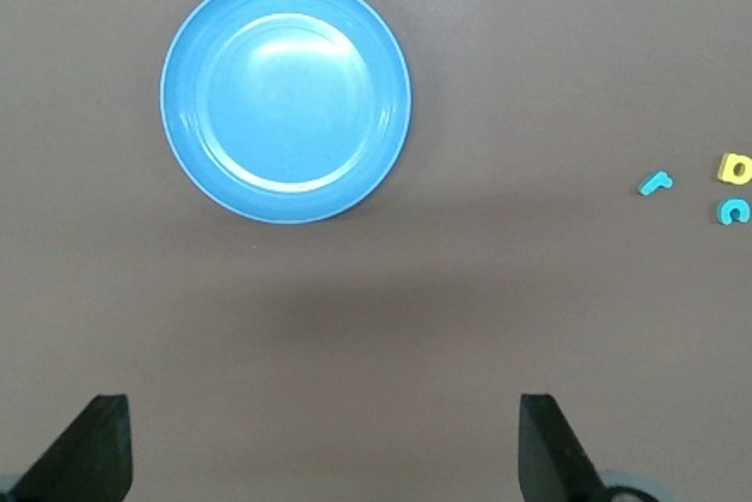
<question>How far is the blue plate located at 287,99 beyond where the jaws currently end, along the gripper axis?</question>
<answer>38.4 centimeters</answer>
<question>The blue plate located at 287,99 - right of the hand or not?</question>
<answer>no</answer>
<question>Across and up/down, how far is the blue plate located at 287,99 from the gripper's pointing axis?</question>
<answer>left by 5.7 centimeters / up by 7.7 centimeters</answer>
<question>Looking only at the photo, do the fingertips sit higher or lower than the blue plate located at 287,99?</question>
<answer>lower</answer>
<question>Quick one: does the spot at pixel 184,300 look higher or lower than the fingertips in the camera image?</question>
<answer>higher</answer>
